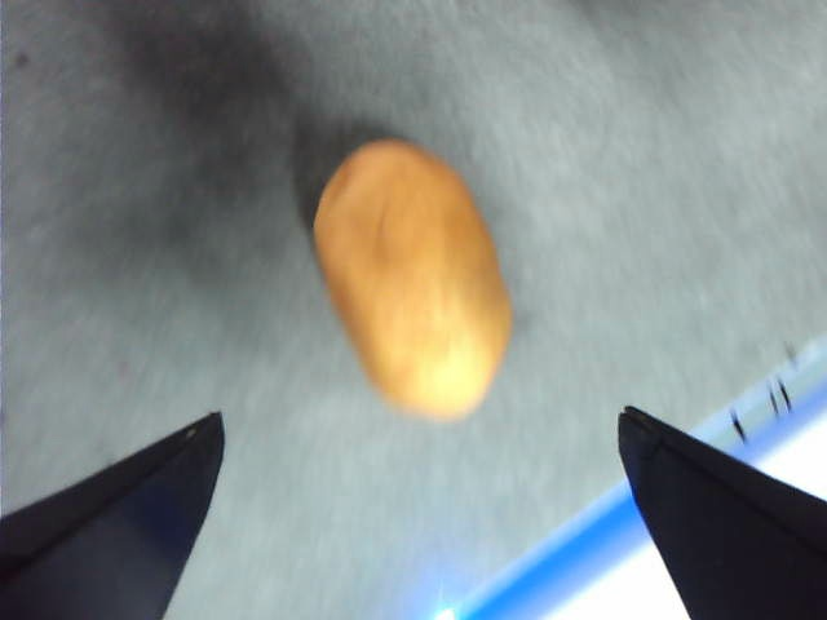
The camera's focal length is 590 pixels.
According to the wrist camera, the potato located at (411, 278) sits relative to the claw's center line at 20mm up.
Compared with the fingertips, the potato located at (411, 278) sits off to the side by 3mm to the left.
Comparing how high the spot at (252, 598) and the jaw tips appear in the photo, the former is lower.
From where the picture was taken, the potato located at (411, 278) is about 175mm away.
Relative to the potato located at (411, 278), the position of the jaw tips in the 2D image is lower.
